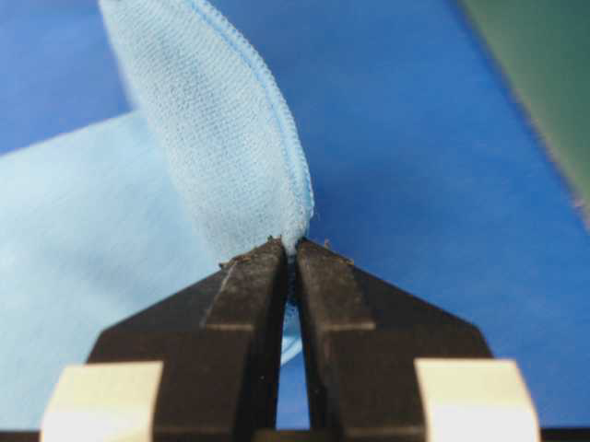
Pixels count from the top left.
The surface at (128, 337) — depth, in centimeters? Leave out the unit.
8.4
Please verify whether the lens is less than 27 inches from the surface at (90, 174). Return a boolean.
True
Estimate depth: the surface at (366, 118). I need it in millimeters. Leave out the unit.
329
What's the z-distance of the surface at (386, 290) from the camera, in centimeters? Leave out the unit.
10.7
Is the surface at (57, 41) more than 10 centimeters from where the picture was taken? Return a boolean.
True
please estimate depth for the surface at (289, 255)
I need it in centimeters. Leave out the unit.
14.3
